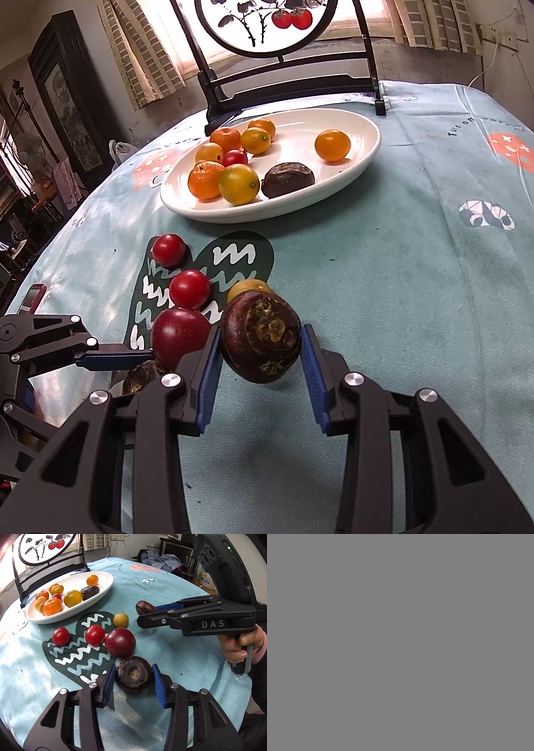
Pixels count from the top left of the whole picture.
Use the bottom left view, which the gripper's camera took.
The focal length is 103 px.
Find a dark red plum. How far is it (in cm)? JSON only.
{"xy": [120, 642], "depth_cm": 11.6}
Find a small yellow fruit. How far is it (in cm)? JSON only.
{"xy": [120, 620], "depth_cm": 15.3}
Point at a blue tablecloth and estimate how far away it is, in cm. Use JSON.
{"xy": [167, 589], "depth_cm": 24.9}
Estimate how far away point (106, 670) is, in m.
0.124
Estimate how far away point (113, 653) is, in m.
0.119
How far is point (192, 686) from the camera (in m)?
0.112
